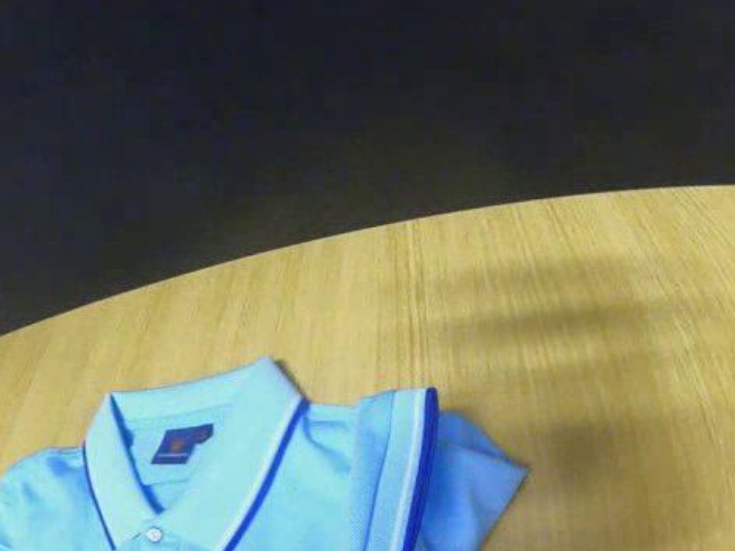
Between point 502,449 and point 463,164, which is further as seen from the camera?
point 463,164

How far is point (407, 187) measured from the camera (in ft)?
1.056

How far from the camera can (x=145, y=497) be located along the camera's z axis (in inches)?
9.53

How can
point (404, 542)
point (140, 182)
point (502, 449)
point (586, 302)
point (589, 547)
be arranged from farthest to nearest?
point (140, 182)
point (586, 302)
point (502, 449)
point (589, 547)
point (404, 542)

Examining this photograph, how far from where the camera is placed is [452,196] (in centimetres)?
33.0

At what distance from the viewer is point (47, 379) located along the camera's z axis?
0.375 metres

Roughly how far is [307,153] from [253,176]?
0.131ft

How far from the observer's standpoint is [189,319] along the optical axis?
0.358m

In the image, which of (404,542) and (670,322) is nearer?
(404,542)

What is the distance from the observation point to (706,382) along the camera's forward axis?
0.204 m

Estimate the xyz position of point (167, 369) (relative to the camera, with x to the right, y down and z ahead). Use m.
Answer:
(-0.142, 0.070, 0.327)

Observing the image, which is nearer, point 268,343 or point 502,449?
point 502,449

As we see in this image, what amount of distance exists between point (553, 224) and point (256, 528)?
27.2 centimetres

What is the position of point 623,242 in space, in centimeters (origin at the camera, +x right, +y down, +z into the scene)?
(15.9, -3.2, 28.6)

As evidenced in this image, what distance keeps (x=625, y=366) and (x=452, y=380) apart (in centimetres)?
9.1

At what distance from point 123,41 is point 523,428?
0.960 feet

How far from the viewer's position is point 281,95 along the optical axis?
0.827ft

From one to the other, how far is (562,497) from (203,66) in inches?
11.39

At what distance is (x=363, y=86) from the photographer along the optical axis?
0.817ft

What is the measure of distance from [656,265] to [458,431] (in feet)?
0.550

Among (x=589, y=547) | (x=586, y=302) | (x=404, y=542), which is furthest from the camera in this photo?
(x=586, y=302)

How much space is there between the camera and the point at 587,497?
0.182 metres

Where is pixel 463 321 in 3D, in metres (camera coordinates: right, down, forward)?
(0.054, 0.028, 0.277)
